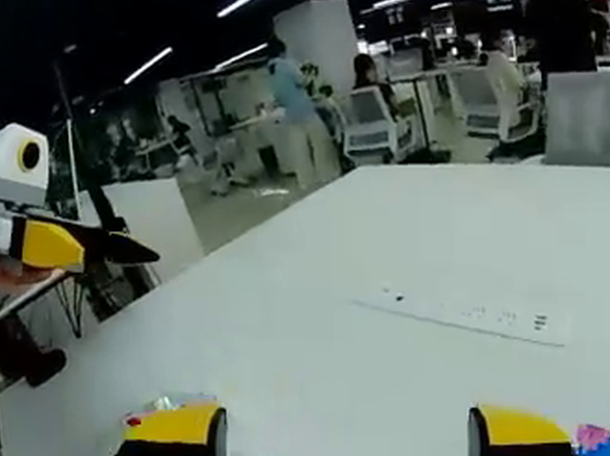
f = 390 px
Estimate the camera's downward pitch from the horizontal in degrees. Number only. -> 20
